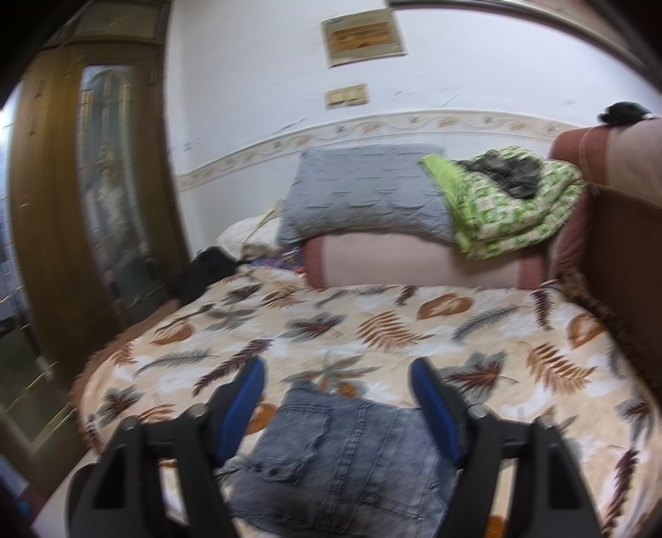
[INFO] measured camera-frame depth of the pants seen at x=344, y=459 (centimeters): 23.3
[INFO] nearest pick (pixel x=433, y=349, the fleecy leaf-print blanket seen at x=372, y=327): pixel x=433, y=349
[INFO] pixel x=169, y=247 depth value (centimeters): 121.5
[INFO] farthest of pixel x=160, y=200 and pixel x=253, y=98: pixel x=160, y=200
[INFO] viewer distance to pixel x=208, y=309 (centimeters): 78.2
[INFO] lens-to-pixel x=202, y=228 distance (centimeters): 136.1
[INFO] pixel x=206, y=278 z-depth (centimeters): 90.9
